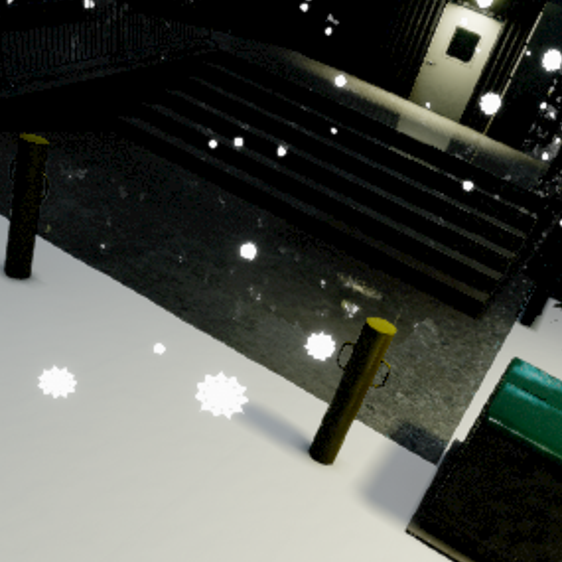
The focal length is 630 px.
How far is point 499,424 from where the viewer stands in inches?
148

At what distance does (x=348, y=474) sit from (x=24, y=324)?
8.90 feet

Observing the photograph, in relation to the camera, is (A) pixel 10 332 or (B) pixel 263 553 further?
(A) pixel 10 332

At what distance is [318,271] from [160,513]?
509cm

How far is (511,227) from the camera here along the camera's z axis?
33.1 feet

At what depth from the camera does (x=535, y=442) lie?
368 cm

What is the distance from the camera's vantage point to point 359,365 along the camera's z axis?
164 inches

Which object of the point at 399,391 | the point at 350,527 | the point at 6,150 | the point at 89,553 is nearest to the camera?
the point at 89,553

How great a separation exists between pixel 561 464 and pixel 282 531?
1753 mm

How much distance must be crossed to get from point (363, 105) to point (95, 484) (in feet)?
34.6

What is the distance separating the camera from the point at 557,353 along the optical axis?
346 inches

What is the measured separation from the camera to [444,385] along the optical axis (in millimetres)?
6527

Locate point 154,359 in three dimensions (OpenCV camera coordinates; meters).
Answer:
(-1.00, 0.67, 5.08)

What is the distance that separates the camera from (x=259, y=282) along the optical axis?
7.32 m

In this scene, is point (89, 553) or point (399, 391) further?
point (399, 391)

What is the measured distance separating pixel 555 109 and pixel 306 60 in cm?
1019

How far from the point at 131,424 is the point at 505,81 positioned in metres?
15.0

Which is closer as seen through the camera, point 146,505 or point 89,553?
point 89,553

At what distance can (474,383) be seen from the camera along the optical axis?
6829 millimetres

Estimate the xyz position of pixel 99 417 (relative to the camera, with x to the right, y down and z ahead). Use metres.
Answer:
(-1.21, 0.94, 4.21)

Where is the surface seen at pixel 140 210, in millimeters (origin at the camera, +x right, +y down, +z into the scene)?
(-1698, -791, 8145)

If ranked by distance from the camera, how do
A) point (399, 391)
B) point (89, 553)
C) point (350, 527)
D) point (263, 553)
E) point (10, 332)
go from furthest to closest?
point (399, 391) > point (10, 332) > point (350, 527) > point (263, 553) > point (89, 553)

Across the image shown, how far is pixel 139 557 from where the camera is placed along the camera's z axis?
3.25m
